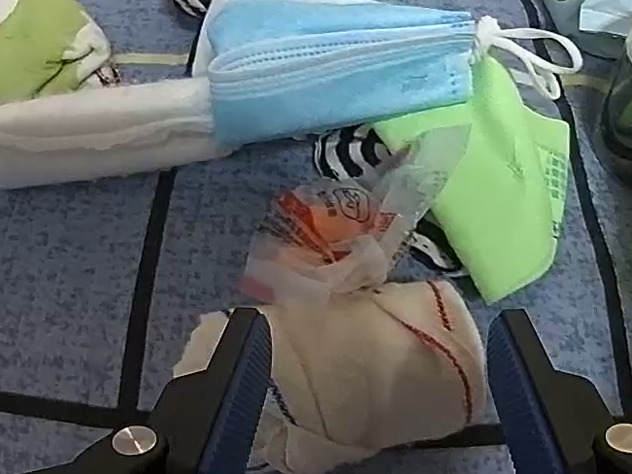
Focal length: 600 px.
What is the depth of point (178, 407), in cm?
8.5
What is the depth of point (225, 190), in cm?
21.5
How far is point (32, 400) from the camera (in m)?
0.159
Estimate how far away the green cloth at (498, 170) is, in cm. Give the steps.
Actual size ≈ 6.1 cm
Edges: (457, 105), (554, 258)
Apparent size = sqrt((554 - 457)^2 + (258 - 105)^2) = 181 px
Distance = focal length * actual size / apparent size = 600 * 6.1 / 181 = 20.2 cm
